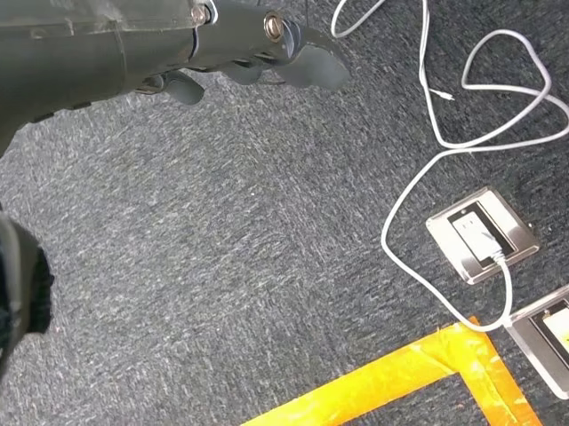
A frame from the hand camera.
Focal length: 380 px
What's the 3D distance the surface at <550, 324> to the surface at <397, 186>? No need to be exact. The segment joining the surface at <550, 324> and the surface at <397, 186> has a length of 29 centimetres.
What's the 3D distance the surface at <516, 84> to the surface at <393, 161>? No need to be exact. The segment joining the surface at <516, 84> and the surface at <393, 161> has a length of 22 centimetres.
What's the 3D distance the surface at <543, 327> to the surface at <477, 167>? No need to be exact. The segment joining the surface at <543, 327> and the surface at <477, 167> has a length of 25 centimetres.
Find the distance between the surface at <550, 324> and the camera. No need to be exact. The surface at <550, 324> appears at a camera distance of 54 centimetres.
